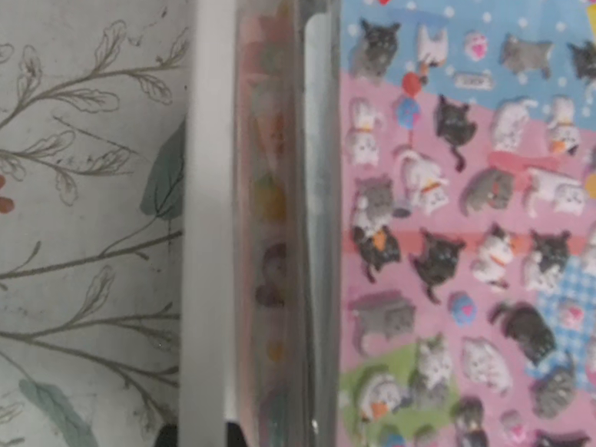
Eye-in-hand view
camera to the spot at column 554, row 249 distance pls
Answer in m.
0.128

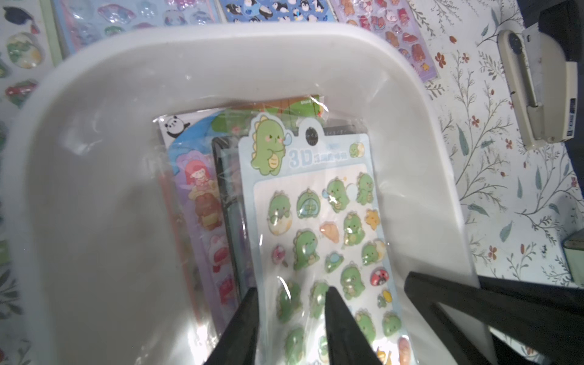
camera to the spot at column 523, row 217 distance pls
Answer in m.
0.247

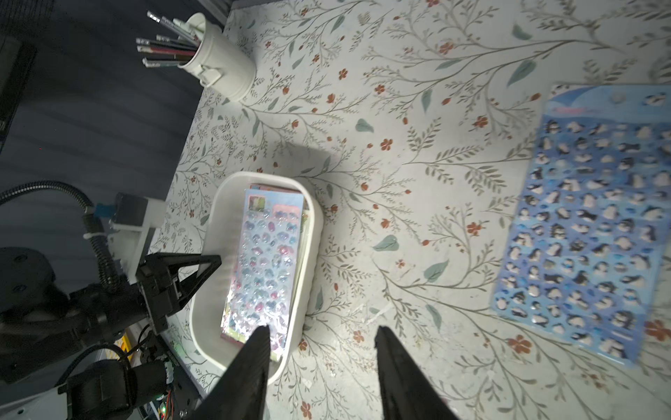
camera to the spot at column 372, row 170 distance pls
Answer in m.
0.326

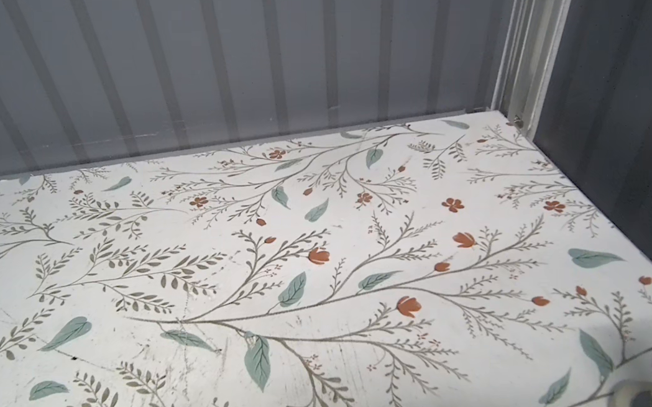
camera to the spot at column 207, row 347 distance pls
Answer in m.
0.245

